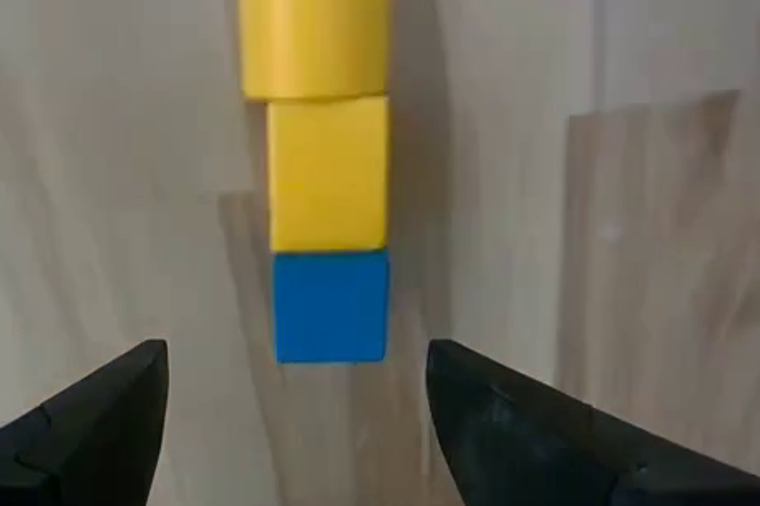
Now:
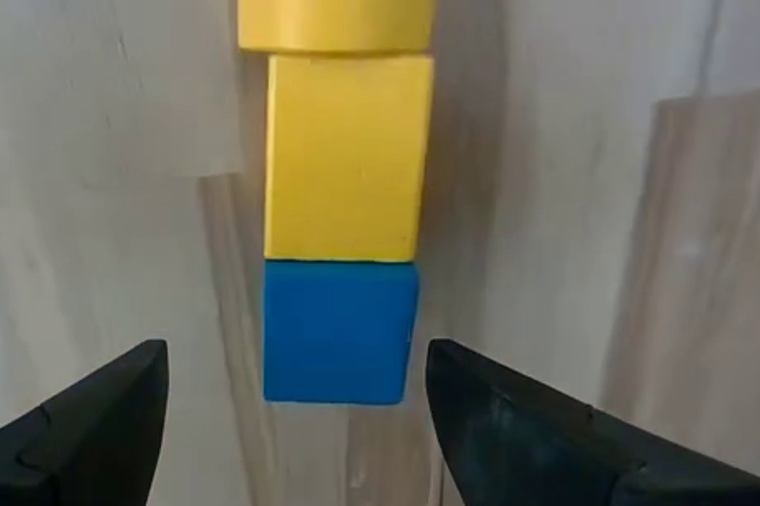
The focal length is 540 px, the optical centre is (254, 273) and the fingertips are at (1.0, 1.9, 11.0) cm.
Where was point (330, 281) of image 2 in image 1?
[322, 267]
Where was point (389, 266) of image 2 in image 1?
[366, 254]
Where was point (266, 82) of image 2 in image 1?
[266, 123]
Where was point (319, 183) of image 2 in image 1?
[310, 194]
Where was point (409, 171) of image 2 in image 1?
[376, 185]
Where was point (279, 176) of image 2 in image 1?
[280, 193]
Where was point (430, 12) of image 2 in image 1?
[385, 63]
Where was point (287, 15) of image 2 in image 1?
[279, 73]
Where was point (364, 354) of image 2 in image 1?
[352, 321]
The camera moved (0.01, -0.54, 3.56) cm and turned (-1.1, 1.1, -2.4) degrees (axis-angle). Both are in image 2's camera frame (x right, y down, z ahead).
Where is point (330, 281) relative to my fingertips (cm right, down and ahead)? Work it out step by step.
Match in image 1: (322, 267)
Lens distortion: small
Corrected for the turn = (322, 267) rotated by (1.1, -1.1, 2.4) degrees = (312, 259)
Shift in y = 259 - 281 = -22 px
Pixels from centre = 259 - 273 = -14 px
Depth = (focal length * move down - pixels from centre * move ahead) / shift = (540 * (-0.54) - (-14) * 3.56) / (-22) = (-291.6 - (-49.84)) / (-22) = -241.76 / (-22) = 11.0 cm
Right of the camera = (x - centre x) * depth / focal length = (330 - 254) * 11.0 / 540 = 1.5 cm
Down from the camera = (y - centre y) * depth / focal length = (281 - 273) * 11.0 / 540 = 0.2 cm
Offset = (right, down, depth) - fingertips = (1.5, 0.2, 11.0) - (1.0, 1.9, 11.0) = (0.5, -1.7, 0.0) cm
Between the fingers? maybe
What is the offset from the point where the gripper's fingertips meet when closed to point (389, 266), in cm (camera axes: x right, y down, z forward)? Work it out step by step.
Match in image 1: (366, 254)
Lens distortion: small
Corrected for the turn = (366, 254) rotated by (1.1, -1.1, 2.4) degrees = (356, 248)
Shift in x = 356 - 389 = -33 px
Pixels from centre = 356 - 254 = 102 px
Depth = (focal length * move right - pixels from centre * move ahead) / shift = (540 * 0.01 - 102 * 3.56) / (-33) = (5.4 - 363.12) / (-33) = -357.72 / (-33) = 10.8 cm
Right of the camera = (x - centre x) * depth / focal length = (389 - 254) * 10.8 / 540 = 2.7 cm
Down from the camera = (y - centre y) * depth / focal length = (266 - 273) * 10.8 / 540 = -0.1 cm
Offset = (right, down, depth) - fingertips = (2.7, -0.1, 10.8) - (1.0, 1.9, 11.0) = (1.7, -2.0, -0.2) cm
Between the fingers? no
